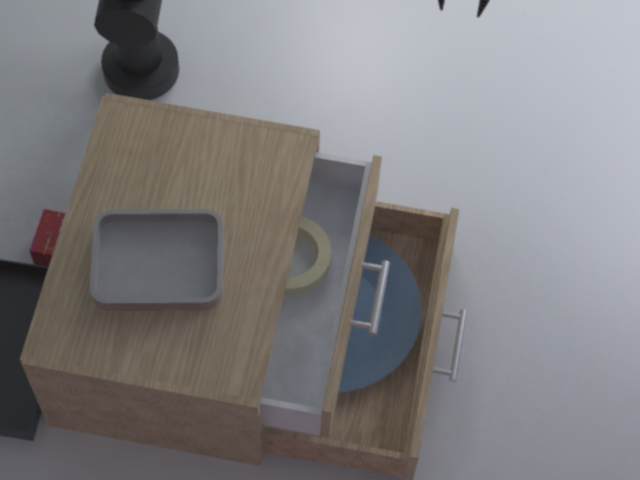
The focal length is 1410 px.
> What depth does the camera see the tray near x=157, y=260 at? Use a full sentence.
The distance between the camera and the tray near x=157, y=260 comes out to 178 centimetres.
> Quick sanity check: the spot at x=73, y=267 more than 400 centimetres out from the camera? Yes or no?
no
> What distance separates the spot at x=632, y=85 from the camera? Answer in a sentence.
Along the camera's viewing axis, the spot at x=632, y=85 is 219 centimetres out.
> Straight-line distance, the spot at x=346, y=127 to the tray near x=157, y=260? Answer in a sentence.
The distance from the spot at x=346, y=127 to the tray near x=157, y=260 is 48 centimetres.
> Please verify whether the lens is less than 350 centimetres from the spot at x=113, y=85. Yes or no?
yes
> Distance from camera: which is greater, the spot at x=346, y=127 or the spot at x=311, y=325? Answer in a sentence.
Of the spot at x=346, y=127 and the spot at x=311, y=325, the more distant from the viewpoint is the spot at x=346, y=127.
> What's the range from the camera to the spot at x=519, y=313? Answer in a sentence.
In camera coordinates, the spot at x=519, y=313 has a depth of 201 centimetres.
